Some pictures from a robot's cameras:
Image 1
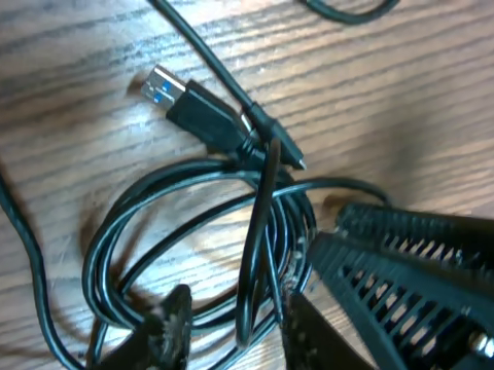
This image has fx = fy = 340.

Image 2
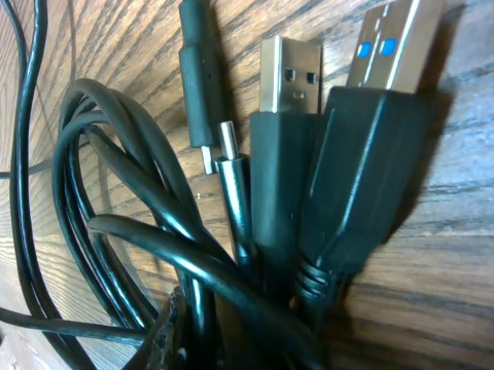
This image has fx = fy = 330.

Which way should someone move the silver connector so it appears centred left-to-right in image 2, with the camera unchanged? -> left
